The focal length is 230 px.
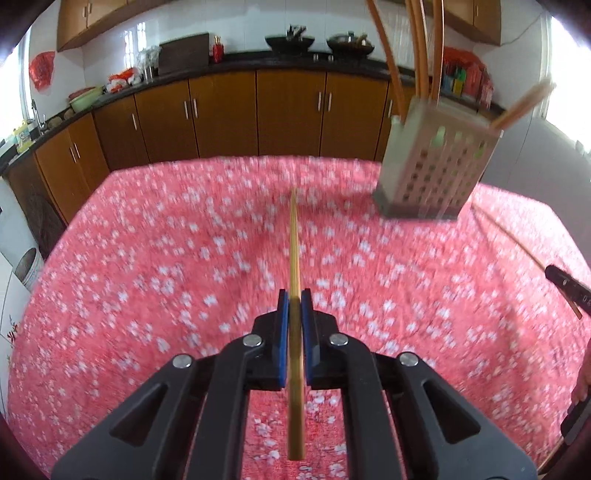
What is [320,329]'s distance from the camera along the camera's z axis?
0.296 feet

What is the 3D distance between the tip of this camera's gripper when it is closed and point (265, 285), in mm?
60

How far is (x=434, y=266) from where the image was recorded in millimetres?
205

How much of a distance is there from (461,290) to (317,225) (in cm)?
17.0

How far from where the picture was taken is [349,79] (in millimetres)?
1009

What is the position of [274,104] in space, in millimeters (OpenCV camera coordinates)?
(-110, -764, 1103)

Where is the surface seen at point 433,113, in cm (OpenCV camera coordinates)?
(12.4, -11.4, 15.3)

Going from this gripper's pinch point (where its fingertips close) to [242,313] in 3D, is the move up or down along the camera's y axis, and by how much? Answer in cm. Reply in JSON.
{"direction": "down", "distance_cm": 2.1}

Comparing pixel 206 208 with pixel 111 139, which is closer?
pixel 206 208

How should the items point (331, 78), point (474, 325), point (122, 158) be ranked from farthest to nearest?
point (122, 158) > point (331, 78) > point (474, 325)

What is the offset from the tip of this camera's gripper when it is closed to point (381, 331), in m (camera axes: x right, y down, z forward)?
(0.068, 0.036, 0.028)

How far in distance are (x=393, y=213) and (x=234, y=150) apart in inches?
49.60

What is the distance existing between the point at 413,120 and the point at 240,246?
8.13 inches

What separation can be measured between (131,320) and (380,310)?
21.2 centimetres

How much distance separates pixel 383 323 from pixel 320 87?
1272mm

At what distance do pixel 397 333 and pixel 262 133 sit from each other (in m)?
1.31

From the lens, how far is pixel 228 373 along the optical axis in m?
0.06

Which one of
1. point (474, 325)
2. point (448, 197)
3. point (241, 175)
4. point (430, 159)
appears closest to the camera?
point (474, 325)

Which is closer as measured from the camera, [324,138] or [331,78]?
[331,78]

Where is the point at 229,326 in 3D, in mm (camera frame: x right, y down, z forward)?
(-49, 64, 158)

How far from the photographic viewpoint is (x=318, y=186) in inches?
11.45

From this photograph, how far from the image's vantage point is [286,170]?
0.32 meters

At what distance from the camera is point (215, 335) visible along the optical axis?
5.95 inches

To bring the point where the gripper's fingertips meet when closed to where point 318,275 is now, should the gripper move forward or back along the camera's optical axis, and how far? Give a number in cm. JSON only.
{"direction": "forward", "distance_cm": 6.5}

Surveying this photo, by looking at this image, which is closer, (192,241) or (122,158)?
(192,241)

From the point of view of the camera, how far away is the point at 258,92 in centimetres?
104.2

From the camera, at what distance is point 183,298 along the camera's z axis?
0.558 feet
